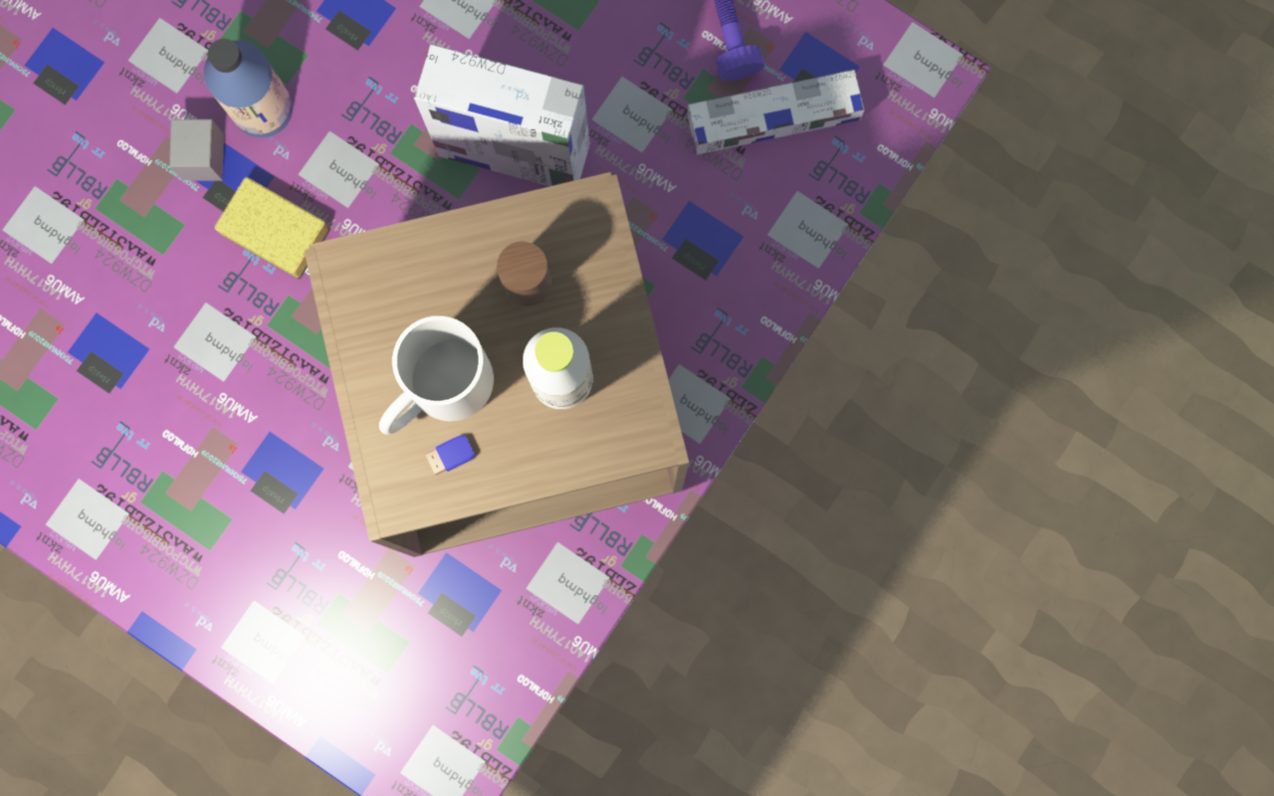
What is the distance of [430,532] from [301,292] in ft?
0.943

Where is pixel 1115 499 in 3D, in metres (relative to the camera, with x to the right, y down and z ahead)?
(0.688, 0.147, 2.544)

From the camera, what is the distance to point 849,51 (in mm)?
1873

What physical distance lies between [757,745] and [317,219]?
3.553 ft

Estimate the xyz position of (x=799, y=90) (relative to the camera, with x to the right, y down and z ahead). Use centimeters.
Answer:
(16.8, -31.9, 182.9)

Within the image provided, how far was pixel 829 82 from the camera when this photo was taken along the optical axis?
6.003 feet

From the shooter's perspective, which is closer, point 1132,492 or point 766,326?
point 766,326

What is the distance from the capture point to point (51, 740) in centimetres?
250.3

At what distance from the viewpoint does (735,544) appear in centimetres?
253.7

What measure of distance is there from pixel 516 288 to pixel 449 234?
0.365 ft

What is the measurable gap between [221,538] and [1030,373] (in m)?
1.269

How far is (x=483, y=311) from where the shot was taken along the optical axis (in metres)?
1.535

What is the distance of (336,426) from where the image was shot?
182.1 cm

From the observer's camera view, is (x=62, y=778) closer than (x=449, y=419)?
No

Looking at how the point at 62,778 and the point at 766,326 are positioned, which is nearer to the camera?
the point at 766,326

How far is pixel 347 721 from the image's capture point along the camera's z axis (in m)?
1.780

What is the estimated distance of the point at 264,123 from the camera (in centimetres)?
182.0
